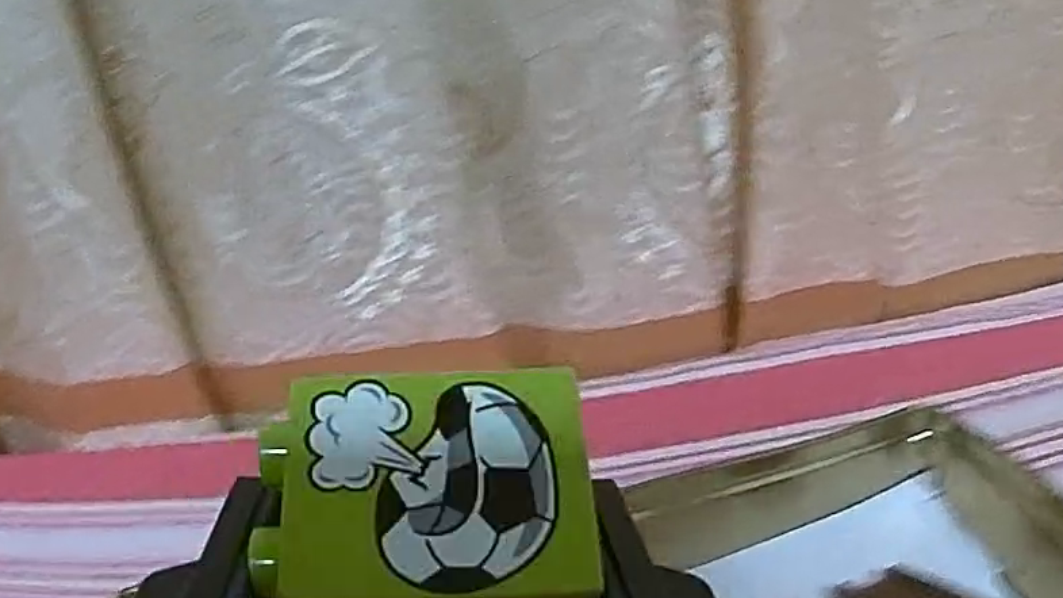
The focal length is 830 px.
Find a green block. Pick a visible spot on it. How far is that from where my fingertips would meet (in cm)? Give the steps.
Where the fingertips would meet: at (426, 515), depth ≈ 12.9 cm
Green block: at (436, 528), depth ≈ 9.4 cm
Ahead = object depth − fingertip depth = 9.4 − 12.9 = -3.5 cm
Right of the fingertips ≈ 0.1 cm
Down from the fingertips ≈ -0.8 cm
Straight-line distance = √(ahead² + right² + down²) = √((-3.5)² + 0.1² + (-0.8)²) = 3.6 cm
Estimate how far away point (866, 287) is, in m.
0.408
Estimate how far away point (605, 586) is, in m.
0.092
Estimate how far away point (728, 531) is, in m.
0.258
